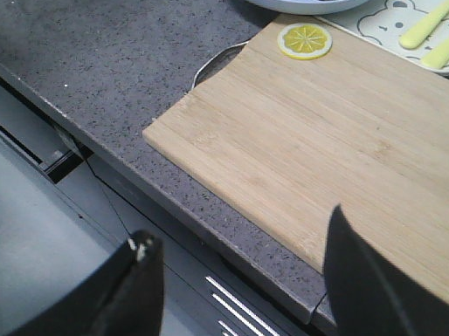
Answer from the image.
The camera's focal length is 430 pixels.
### What would you say the width of the lemon is in centimeters?
5.8

